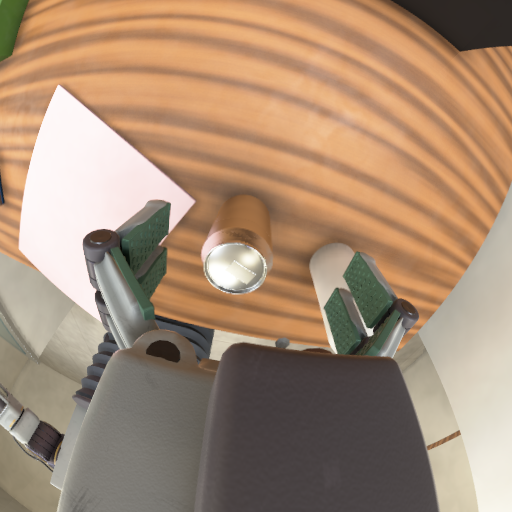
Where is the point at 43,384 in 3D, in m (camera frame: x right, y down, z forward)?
(-4.373, 2.645, 2.568)

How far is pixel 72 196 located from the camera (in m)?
0.264

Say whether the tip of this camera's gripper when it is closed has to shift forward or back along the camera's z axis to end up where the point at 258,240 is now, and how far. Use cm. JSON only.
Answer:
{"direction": "forward", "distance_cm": 5.0}

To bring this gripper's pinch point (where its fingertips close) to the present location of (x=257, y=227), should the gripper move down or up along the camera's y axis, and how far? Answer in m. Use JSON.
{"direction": "up", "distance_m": 0.029}

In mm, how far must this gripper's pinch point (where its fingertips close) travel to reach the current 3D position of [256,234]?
55

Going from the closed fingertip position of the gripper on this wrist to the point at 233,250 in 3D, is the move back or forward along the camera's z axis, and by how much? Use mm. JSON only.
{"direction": "forward", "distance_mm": 46}

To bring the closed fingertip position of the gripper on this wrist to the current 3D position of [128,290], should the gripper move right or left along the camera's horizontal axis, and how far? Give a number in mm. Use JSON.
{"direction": "left", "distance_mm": 39}

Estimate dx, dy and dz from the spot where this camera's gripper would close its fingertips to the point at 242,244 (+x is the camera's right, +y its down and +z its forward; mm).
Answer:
(-12, -13, 39)

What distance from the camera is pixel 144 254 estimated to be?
9.7 centimetres

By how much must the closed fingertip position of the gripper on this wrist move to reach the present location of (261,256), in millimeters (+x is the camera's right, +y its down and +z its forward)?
(3, -3, 45)

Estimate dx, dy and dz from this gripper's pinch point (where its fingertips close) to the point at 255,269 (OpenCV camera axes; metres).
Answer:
(-0.001, 0.008, 0.056)

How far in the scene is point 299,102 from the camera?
0.210 metres

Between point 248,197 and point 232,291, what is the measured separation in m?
0.113

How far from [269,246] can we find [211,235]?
5.1 cm

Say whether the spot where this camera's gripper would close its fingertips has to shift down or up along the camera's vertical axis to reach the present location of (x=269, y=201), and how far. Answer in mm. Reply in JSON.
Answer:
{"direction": "up", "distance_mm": 73}

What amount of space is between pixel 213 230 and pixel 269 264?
58 mm

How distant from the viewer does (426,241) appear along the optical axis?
30.0 centimetres

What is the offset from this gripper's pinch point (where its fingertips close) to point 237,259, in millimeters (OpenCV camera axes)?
(-16, -1, 51)

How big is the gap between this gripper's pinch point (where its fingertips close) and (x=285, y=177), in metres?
0.163

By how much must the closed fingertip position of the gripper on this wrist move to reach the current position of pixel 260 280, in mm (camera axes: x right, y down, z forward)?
(3, 18, 63)
